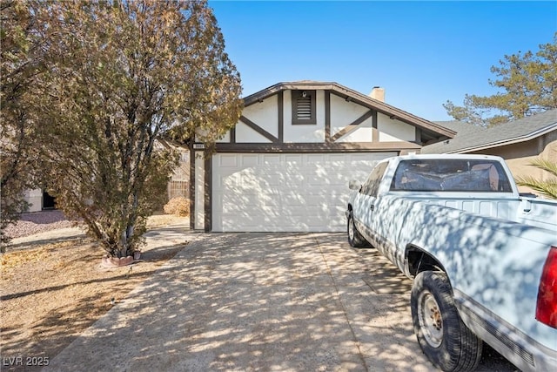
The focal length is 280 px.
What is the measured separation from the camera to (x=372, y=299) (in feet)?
12.4

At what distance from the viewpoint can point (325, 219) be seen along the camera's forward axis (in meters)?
8.20

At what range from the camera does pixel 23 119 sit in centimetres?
358

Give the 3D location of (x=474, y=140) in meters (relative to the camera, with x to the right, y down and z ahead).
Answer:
(7.35, -1.70, 10.43)

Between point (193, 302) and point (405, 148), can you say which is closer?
point (193, 302)

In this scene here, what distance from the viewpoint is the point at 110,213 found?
16.1ft

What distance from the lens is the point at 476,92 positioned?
2278 cm

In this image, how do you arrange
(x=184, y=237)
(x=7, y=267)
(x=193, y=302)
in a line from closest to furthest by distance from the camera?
(x=193, y=302) → (x=7, y=267) → (x=184, y=237)

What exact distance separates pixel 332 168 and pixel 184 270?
5008 mm

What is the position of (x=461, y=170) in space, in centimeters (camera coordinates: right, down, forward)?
(271, -23, 412)

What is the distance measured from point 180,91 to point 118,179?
1933 mm

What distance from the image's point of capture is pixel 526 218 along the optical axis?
3131 mm

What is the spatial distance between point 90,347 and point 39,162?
2.86 metres

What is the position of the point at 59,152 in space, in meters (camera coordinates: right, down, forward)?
(-3.45, -0.52, 4.39)

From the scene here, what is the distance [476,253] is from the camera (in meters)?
1.88

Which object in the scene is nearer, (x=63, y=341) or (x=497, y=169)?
(x=63, y=341)

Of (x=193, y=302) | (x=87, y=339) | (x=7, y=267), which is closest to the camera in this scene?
(x=87, y=339)

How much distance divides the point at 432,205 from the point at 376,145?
5744 millimetres

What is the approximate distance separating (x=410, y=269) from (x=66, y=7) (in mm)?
5765

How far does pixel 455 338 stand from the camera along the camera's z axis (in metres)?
2.20

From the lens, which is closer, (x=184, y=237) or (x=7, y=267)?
(x=7, y=267)

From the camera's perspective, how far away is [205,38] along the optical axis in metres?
5.61

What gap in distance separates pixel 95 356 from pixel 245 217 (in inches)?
223
